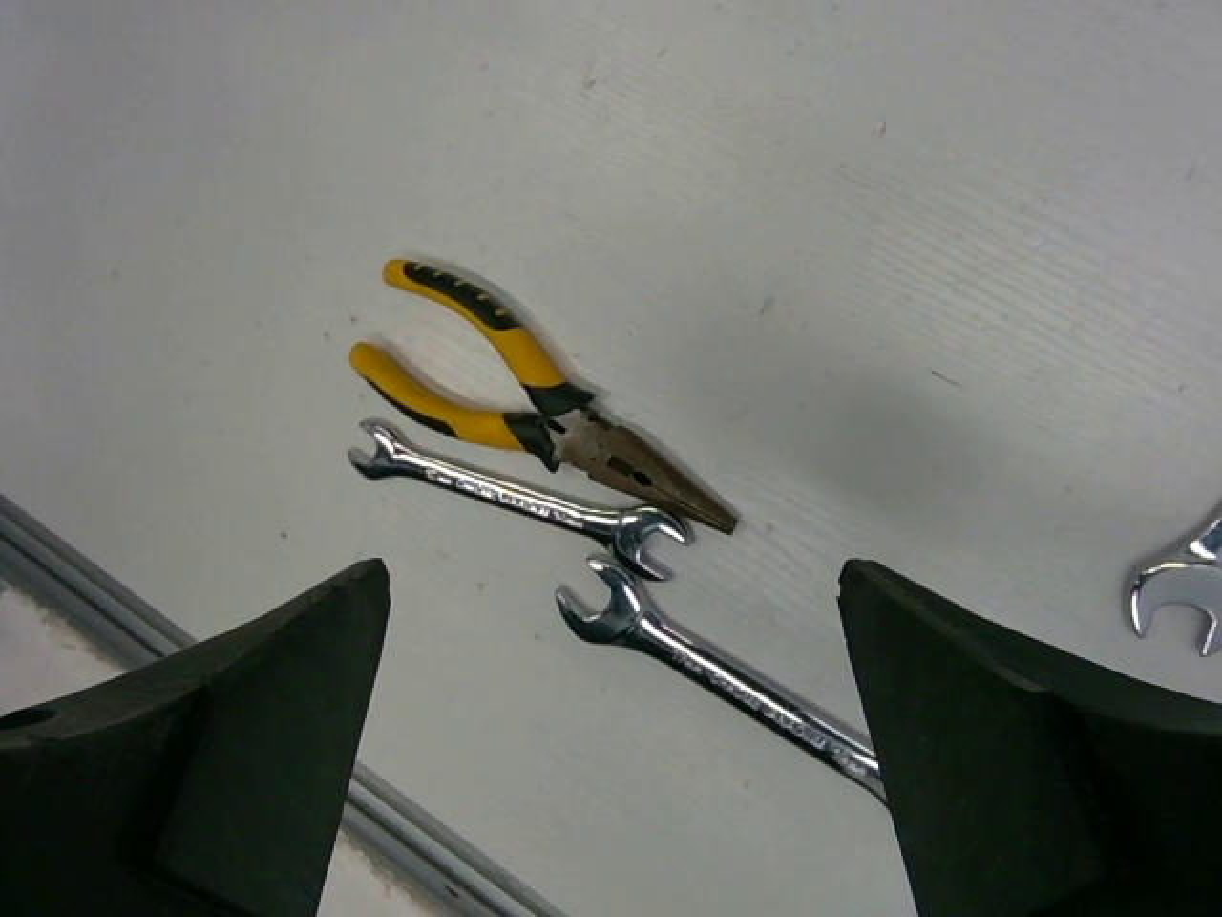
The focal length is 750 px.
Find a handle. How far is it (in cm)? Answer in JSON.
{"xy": [524, 354], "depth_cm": 27.4}
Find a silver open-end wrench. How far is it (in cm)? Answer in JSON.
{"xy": [1186, 577], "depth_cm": 22.8}
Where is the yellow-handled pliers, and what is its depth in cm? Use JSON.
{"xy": [566, 430], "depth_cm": 27.6}
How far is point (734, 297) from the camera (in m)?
0.259
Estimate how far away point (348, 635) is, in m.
0.128
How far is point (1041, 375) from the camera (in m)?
0.233
